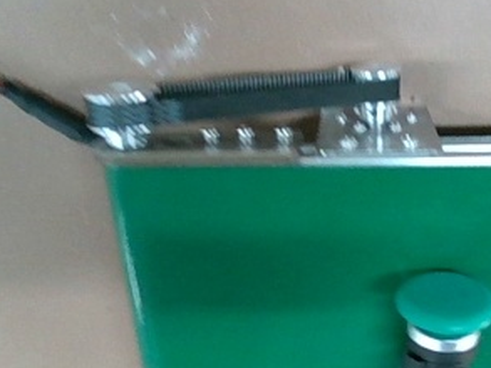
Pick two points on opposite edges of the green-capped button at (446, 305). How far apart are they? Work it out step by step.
Physical span ≈ 2.8 cm
Opposite edges: (446, 271), (446, 337)
Apparent span = 337 - 271 = 66 px
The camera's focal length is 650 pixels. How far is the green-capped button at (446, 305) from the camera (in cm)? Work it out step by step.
Distance from the camera = focal length * physical span / apparent span = 650 * 2.8 / 66 = 27.6 cm
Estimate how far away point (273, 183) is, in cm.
25.5
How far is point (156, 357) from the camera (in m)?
0.296
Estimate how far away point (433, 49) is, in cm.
29.8
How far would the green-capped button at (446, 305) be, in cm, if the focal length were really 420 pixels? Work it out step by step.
Distance from the camera = focal length * physical span / apparent span = 420 * 2.8 / 66 = 17.8 cm
